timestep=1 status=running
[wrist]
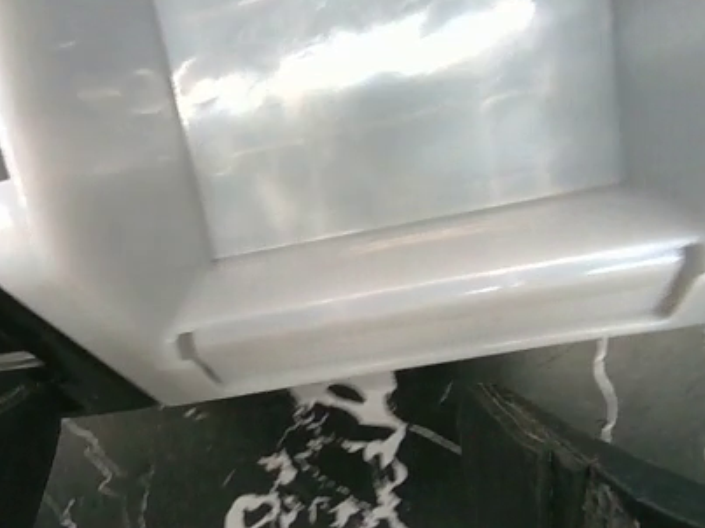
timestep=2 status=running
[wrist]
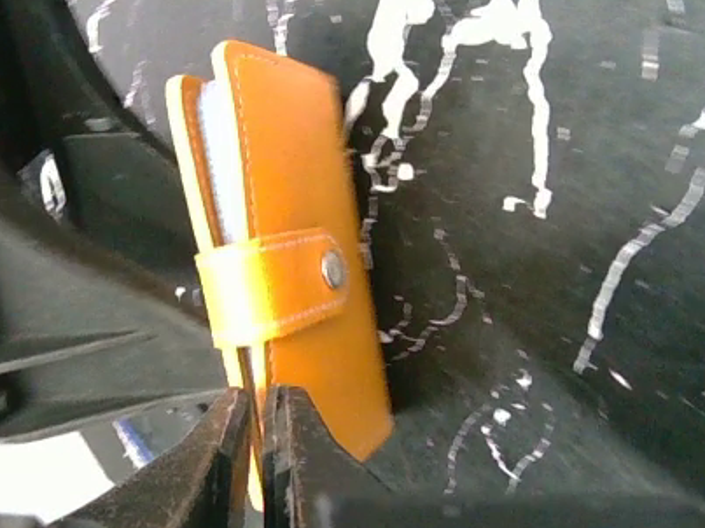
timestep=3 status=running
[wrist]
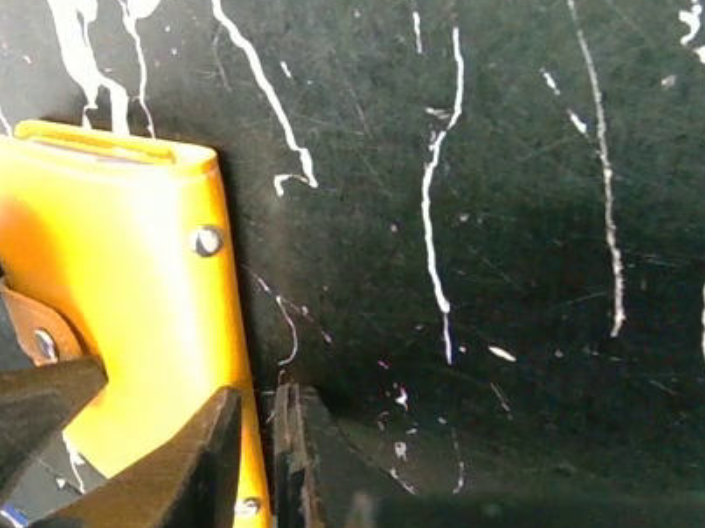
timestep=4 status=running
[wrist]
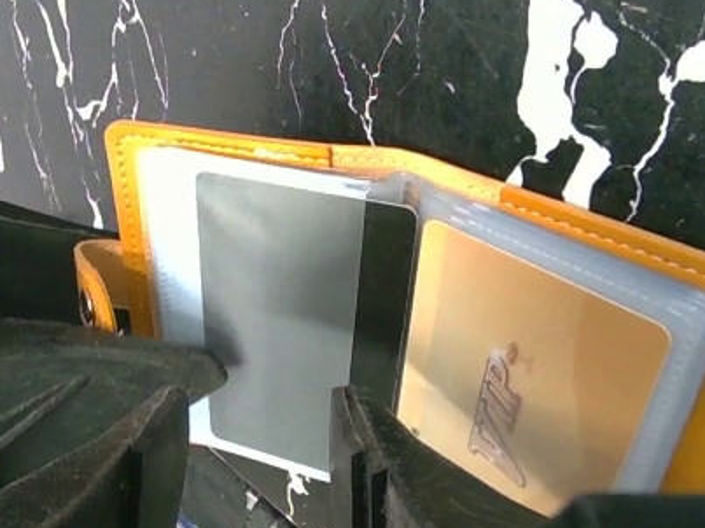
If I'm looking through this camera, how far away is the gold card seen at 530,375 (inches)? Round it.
5in or so.

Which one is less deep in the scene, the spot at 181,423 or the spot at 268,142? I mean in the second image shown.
The spot at 268,142, it seems.

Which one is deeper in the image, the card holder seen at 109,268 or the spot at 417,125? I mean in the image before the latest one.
My answer is the card holder seen at 109,268.

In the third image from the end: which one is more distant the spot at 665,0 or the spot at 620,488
Farther: the spot at 620,488

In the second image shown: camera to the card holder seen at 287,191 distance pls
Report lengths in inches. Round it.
Around 7in.

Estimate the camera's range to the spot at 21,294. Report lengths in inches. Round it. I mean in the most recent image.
Around 8in.

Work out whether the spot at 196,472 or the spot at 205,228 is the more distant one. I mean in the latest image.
Farther: the spot at 196,472

